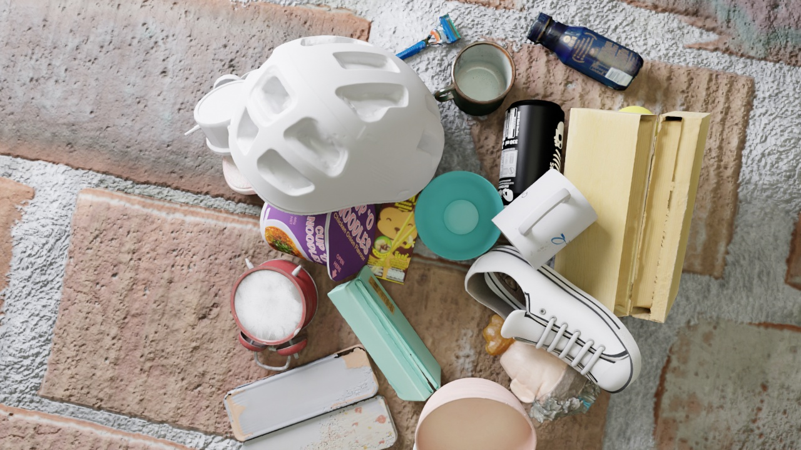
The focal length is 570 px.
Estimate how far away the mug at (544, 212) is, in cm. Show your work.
Edge pixels: (513, 246), (578, 190)
True size ≈ 10.4 cm
Size in pixels = sqrt((578 - 513)^2 + (246 - 190)^2) = 86 px
Distance = focal length * true size / size in pixels = 570 * 10.4 / 86 = 68.9 cm
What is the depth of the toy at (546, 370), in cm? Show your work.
Edge pixels: (482, 332), (587, 410)
True size ≈ 17.7 cm
Size in pixels = sqrt((587 - 482)^2 + (410 - 332)^2) = 131 px
Distance = focal length * true size / size in pixels = 570 * 17.7 / 131 = 77.0 cm
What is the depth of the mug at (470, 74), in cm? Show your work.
Edge pixels: (500, 45), (460, 110)
True size ≈ 10.5 cm
Size in pixels = sqrt((500 - 460)^2 + (110 - 45)^2) = 76 px
Distance = focal length * true size / size in pixels = 570 * 10.5 / 76 = 78.8 cm
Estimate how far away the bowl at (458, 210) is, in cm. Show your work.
Edge pixels: (458, 171), (458, 260)
True size ≈ 12.6 cm
Size in pixels = 260 - 171 = 89 px
Distance = focal length * true size / size in pixels = 570 * 12.6 / 89 = 80.7 cm
